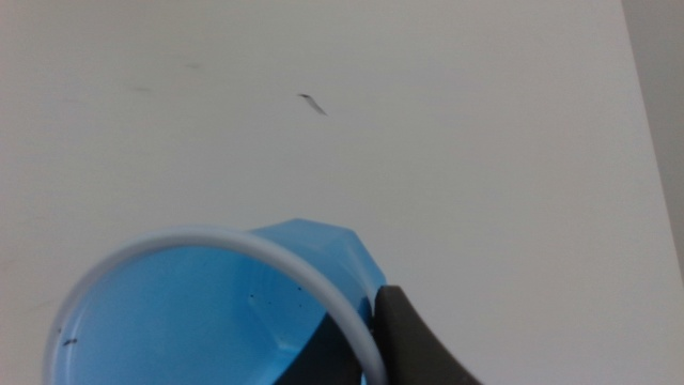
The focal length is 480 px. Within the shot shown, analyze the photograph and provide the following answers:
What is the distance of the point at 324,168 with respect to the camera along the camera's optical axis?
296 mm

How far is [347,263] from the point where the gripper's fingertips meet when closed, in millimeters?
155

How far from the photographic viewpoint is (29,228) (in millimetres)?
300

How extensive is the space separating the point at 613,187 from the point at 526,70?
86 mm

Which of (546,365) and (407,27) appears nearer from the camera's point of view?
(546,365)

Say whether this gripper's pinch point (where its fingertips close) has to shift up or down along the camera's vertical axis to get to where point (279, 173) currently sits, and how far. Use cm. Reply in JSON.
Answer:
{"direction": "up", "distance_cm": 4.2}

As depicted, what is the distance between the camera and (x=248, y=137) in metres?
0.300

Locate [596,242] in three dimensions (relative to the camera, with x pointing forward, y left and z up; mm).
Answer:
(282, -147, -29)

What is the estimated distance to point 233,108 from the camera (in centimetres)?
30.2

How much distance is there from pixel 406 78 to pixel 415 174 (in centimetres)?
5.9

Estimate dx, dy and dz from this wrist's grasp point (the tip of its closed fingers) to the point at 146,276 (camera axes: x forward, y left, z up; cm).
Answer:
(4.5, 7.2, 0.3)

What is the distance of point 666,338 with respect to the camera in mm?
271

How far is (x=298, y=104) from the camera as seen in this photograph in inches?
11.81

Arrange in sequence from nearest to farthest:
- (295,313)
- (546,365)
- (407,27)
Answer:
(295,313)
(546,365)
(407,27)

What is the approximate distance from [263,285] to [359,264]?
0.108 m

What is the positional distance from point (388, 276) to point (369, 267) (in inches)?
0.53

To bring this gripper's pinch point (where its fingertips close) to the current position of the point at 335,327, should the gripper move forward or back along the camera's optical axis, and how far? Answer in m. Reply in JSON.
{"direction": "back", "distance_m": 0.026}

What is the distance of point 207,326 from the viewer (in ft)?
0.531

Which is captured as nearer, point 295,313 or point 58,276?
point 295,313

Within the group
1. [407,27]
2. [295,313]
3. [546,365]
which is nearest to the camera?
[295,313]

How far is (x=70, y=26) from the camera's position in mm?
313

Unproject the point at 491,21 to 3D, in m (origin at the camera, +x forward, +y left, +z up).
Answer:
(0.297, -0.091, 0.104)

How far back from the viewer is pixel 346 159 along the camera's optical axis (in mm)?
296

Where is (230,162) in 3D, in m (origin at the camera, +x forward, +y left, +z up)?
(0.298, 0.069, 0.018)

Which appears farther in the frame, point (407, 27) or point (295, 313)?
point (407, 27)

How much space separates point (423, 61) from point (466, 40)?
2.9 cm

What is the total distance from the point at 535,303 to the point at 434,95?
0.135 meters
